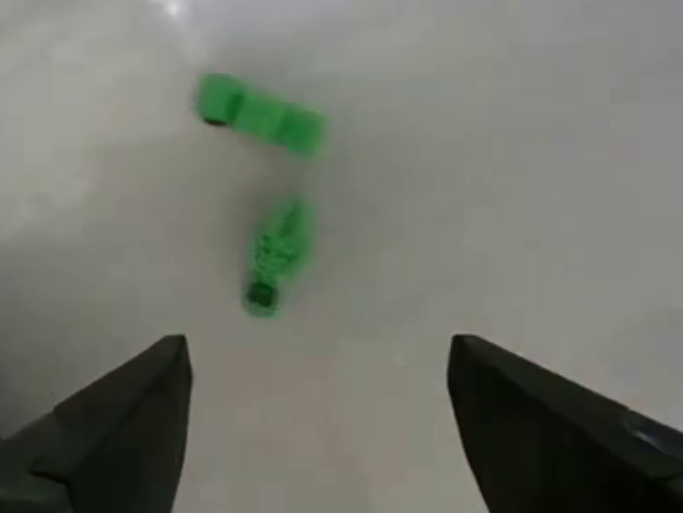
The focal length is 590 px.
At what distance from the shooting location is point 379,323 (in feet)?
0.649

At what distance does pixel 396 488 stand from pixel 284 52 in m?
0.153

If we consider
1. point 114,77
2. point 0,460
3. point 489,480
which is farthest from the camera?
point 114,77

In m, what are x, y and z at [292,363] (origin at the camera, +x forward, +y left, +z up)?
(0.196, 0.017, -0.036)

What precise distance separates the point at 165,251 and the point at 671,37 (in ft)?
0.538

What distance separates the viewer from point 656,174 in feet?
0.657

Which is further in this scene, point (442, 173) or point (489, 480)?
point (442, 173)

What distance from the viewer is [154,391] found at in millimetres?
81

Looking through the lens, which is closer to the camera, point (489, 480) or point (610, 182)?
point (489, 480)

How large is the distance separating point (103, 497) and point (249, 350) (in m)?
0.129

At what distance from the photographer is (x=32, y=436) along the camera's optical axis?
0.212ft

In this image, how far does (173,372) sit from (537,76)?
14.5cm

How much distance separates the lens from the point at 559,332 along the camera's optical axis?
0.689 ft

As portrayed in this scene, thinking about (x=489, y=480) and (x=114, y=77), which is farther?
(x=114, y=77)

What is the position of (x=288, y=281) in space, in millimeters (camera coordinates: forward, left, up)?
(188, 17, -8)

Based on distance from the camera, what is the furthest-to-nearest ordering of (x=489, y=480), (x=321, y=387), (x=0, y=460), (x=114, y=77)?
(x=321, y=387), (x=114, y=77), (x=489, y=480), (x=0, y=460)

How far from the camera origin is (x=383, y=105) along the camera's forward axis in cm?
17.9

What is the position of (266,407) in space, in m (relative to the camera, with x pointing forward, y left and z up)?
(0.199, 0.026, -0.051)

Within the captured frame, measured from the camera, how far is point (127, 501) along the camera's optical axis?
0.233 feet

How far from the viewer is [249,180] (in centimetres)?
17.8

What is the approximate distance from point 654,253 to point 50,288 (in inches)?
7.69

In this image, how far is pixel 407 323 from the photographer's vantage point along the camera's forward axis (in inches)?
7.85

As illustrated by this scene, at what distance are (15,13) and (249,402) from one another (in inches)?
5.42
